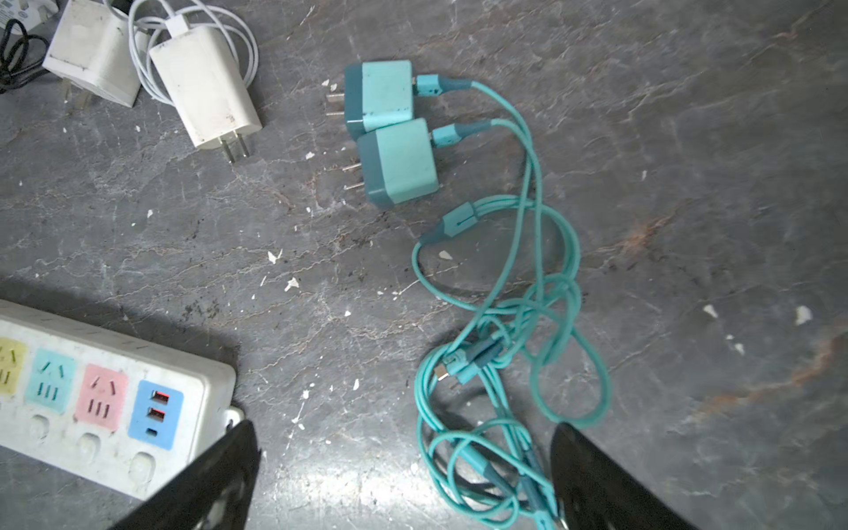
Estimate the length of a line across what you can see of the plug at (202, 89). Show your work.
Real size ≈ 4.8 cm
Opposite edges: (174, 104), (238, 72)
Size in the image = √((238 − 174)² + (104 − 72)²) = 72 px
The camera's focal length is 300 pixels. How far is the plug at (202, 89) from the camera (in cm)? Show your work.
Depth = focal length × real size / size in the image = 300 × 4.8 / 72 = 20.0 cm
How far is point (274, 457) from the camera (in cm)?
20.5
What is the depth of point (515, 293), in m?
0.194
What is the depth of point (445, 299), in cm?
19.2
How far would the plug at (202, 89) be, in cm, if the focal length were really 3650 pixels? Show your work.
Depth = focal length × real size / size in the image = 3650 × 4.8 / 72 = 243.3 cm
